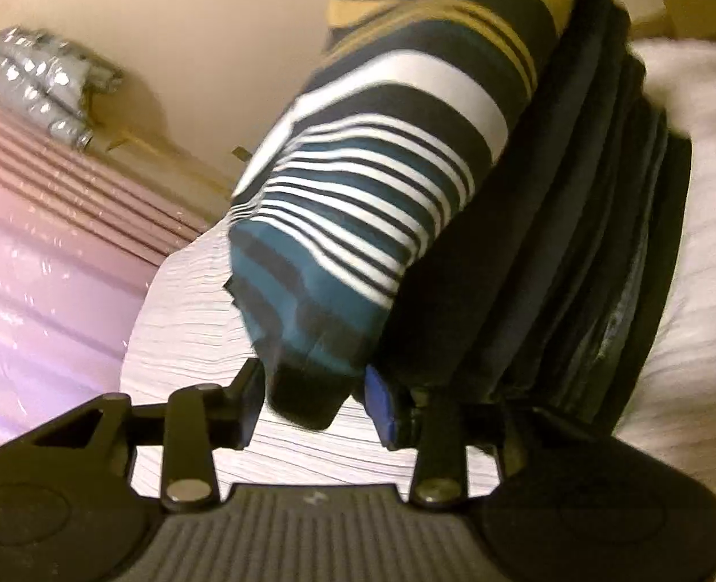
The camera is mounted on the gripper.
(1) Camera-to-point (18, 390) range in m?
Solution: 1.17 m
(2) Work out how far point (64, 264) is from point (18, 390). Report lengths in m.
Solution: 0.55 m
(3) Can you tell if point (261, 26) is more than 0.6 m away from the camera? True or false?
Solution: true
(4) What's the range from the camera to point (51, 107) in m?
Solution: 1.34 m
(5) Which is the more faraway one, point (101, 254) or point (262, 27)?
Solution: point (101, 254)
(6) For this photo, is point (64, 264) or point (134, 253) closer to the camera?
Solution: point (64, 264)
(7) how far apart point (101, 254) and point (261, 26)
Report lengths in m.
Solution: 1.14 m
